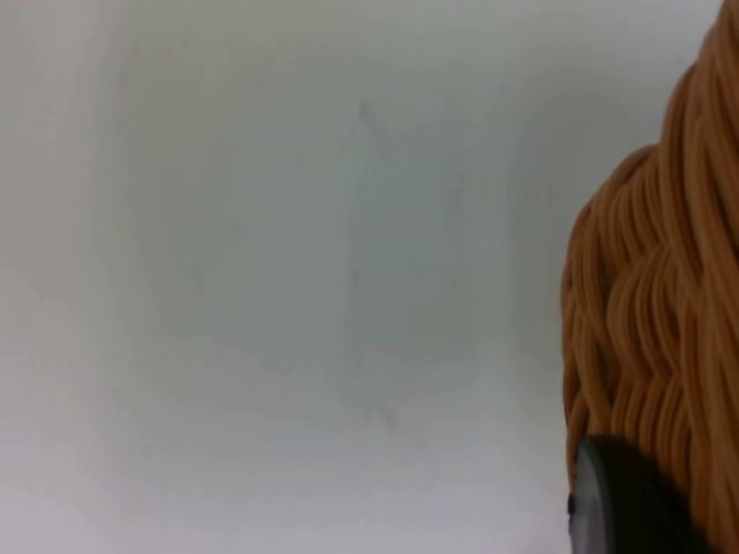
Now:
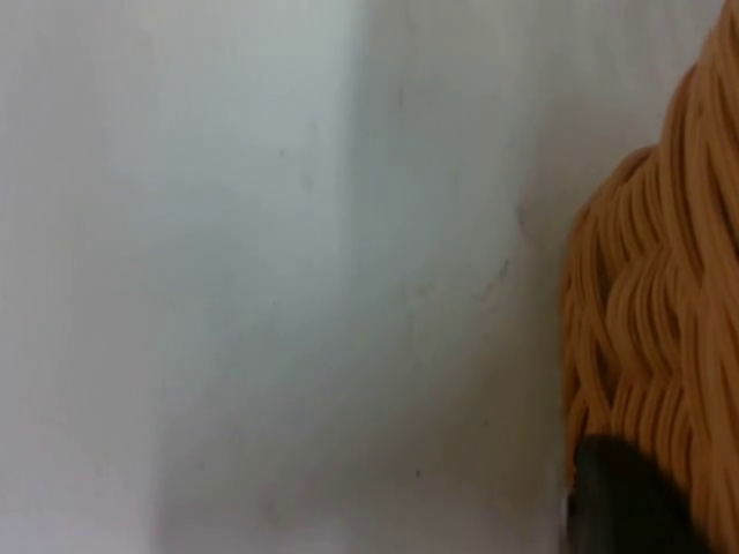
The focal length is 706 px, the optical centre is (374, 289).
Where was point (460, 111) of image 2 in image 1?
[331, 55]
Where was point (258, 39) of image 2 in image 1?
[228, 17]
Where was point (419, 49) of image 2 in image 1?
[310, 24]
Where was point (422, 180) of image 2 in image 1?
[309, 87]
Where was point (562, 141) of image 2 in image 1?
[389, 74]
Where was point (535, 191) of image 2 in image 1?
[372, 98]
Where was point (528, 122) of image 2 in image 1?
[370, 64]
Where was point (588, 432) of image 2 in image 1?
on the gripper
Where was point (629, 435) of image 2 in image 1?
on the gripper
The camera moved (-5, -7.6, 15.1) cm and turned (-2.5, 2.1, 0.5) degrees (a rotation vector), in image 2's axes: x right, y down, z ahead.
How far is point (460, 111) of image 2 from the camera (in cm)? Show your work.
Same point in image 1: (331, 55)
Lens distortion: small
Without the rotation = (331, 55) rotated by (2.5, -2.1, -0.5) degrees = (302, 20)
Shift in x = 302 - 460 = -158 px
Pixels from centre = 302 - 374 = -72 px
Depth = (focal length * move right - pixels from centre * move ahead) / shift = (706 * (-5) - (-72) * 15.1) / (-158) = (-3530 - (-1087.2)) / (-158) = -2442.8 / (-158) = 15.5 cm
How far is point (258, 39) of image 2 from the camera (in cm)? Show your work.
Same point in image 1: (228, 17)
Lens distortion: small
Without the rotation = (228, 17) rotated by (2.5, -2.1, -0.5) degrees = (195, -20)
Shift in x = 195 - 258 = -63 px
Pixels from centre = 195 - 374 = -179 px
Depth = (focal length * move right - pixels from centre * move ahead) / shift = (706 * (-5) - (-179) * 15.1) / (-63) = (-3530 - (-2702.9)) / (-63) = -827.1 / (-63) = 13.1 cm
